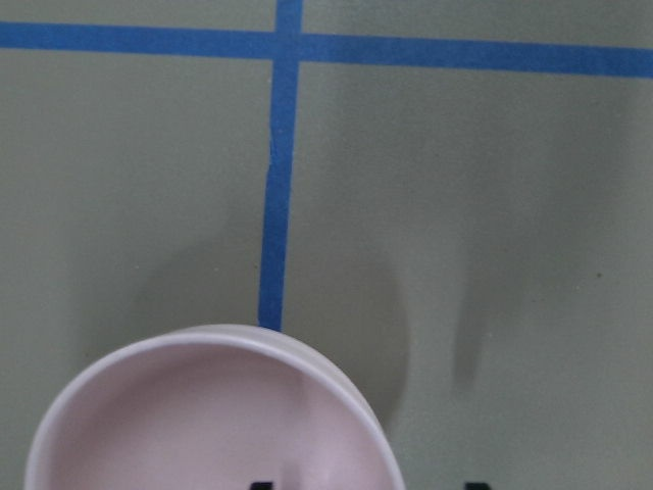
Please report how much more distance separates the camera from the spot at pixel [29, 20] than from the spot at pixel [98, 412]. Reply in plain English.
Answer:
That's about 1.1 inches.
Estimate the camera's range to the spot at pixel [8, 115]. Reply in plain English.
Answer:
Around 7.6 inches.
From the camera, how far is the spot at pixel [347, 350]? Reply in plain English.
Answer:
Estimated at 7.8 inches.
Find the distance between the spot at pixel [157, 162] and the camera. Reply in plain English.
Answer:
The spot at pixel [157, 162] sits about 7.6 inches away.
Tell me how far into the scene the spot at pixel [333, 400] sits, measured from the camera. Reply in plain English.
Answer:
Roughly 6.9 inches from the viewpoint.
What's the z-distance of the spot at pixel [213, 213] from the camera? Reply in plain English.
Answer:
Roughly 7.6 inches from the viewpoint.
